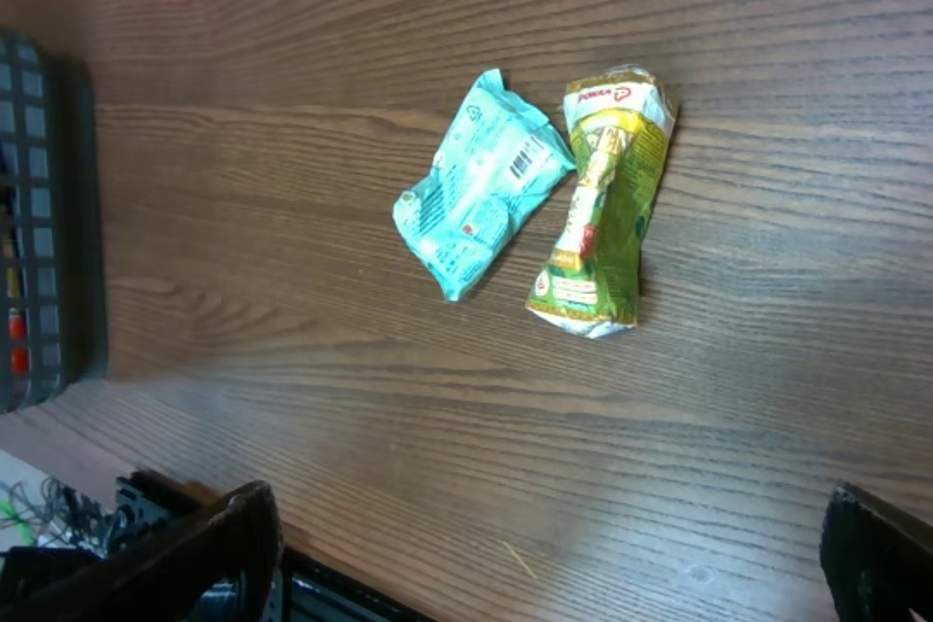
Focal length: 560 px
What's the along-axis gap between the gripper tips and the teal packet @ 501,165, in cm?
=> Approximately 26.8 cm.
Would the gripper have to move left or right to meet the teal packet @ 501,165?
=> The teal packet @ 501,165? left.
